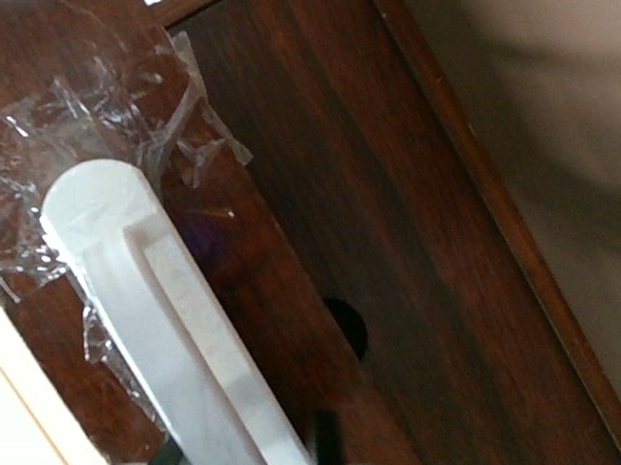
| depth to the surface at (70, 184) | 13.2 centimetres |
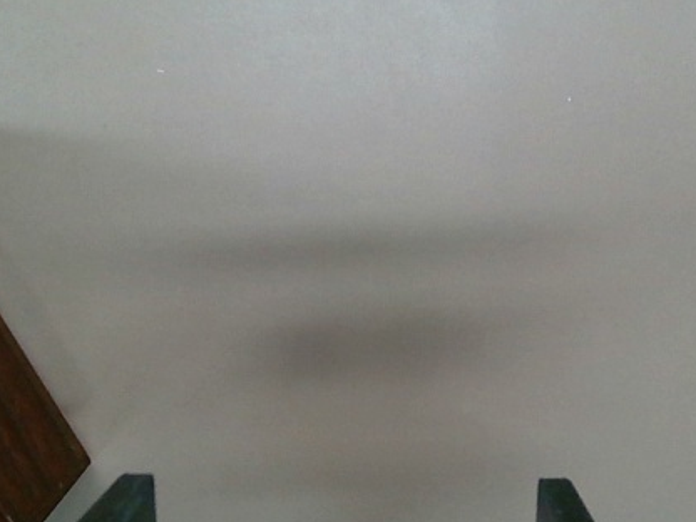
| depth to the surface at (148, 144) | 54.7 centimetres |
